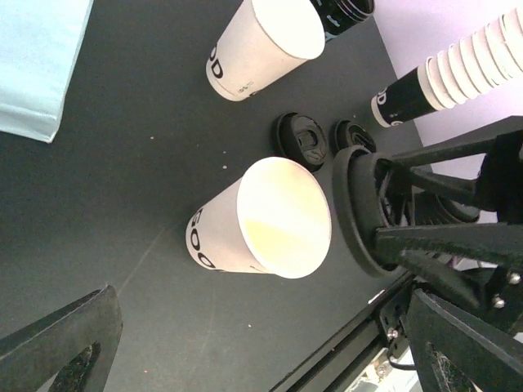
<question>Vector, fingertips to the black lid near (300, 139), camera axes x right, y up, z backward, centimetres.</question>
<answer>4.6, 10.7, -30.3</answer>
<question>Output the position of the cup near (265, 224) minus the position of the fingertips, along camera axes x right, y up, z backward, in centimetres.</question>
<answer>0.2, 1.1, -17.7</answer>
